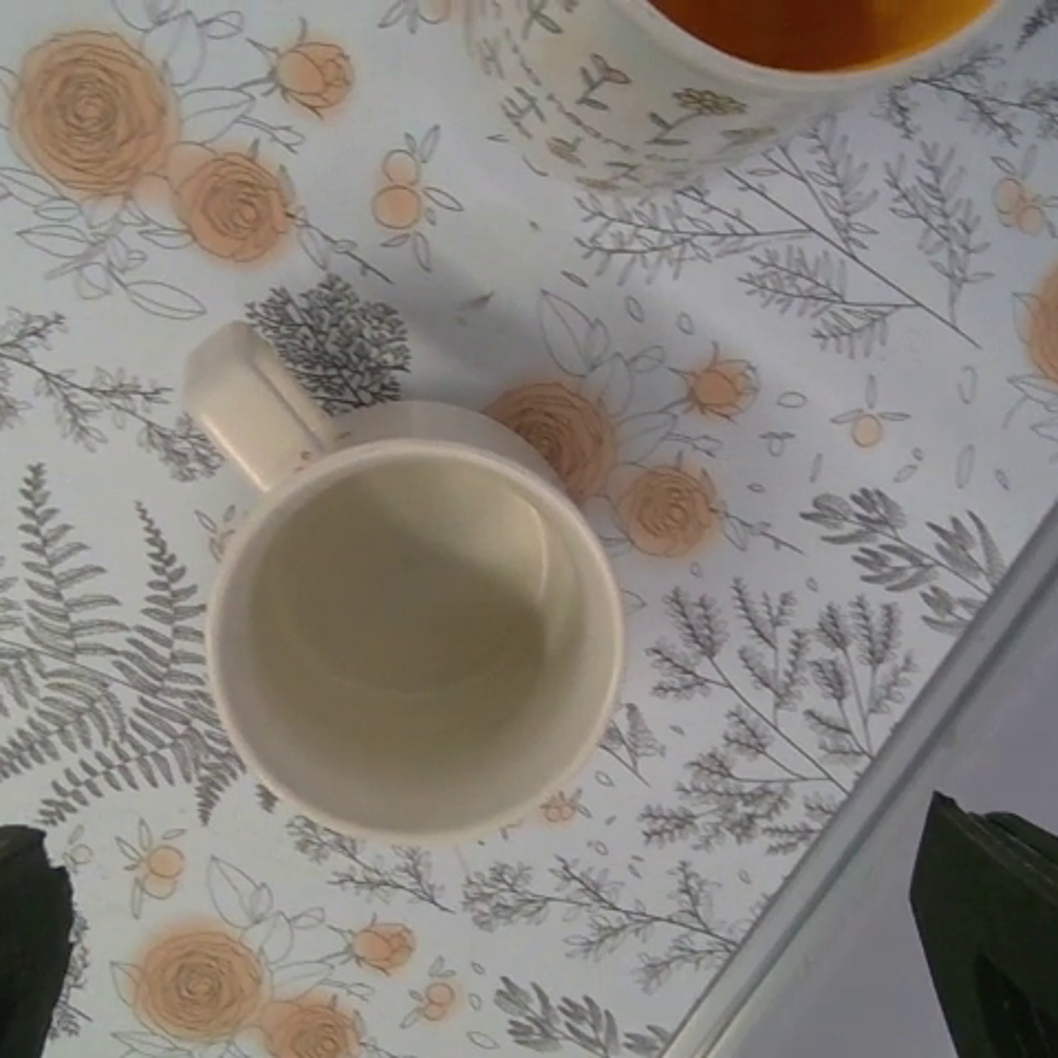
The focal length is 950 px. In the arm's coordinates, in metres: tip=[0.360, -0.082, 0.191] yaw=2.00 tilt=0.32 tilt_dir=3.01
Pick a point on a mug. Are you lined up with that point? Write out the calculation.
Mug: pixel (415, 627)
Where the gripper would land: (412, 550)
Offset right in the image ≈ 0.000 m
Offset up in the image ≈ -0.023 m
Image right, in the arm's axes = (cos(yaw), sin(yaw)) = (cos(2.00), sin(2.00)) = (-0.416, 0.909)
Image up, in the arm's axes = (-sin(yaw), cos(yaw)) = (-0.909, -0.416)
Move = offset right × image right + offset up × image up = 0.000 × (-0.416, 0.909) + (-0.023) × (-0.909, -0.416) = (0.021, 0.010) m
New position = tip + move = (0.360, -0.082) + (0.021, 0.010) = (0.381, -0.072) m
Length of the move = √(0.021² + 0.010²) = 0.023 m
Lined up (within 0.02 m)? 0.023 ≥ 0.02, so no
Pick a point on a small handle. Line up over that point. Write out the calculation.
Small handle: pixel (252, 408)
Where the gripper would land: (412, 550)
Offset right in the image ≈ -0.035 m
Offset up in the image ≈ 0.044 m
Image right, in the arm's axes = (cos(yaw), sin(yaw)) = (cos(2.00), sin(2.00)) = (-0.416, 0.909)
Image up, in the arm's axes = (-sin(yaw), cos(yaw)) = (-0.909, -0.416)
Move = offset right × image right + offset up × image up = -0.035 × (-0.416, 0.909) + 0.044 × (-0.909, -0.416) = (-0.025, -0.050) m
New position = tip + move = (0.360, -0.082) + (-0.025, -0.050) = (0.335, -0.132) m
Length of the move = √((-0.025)² + (-0.050)²) = 0.056 m
Lined up already (within 0.02 m)? 0.056 ≥ 0.02, so no
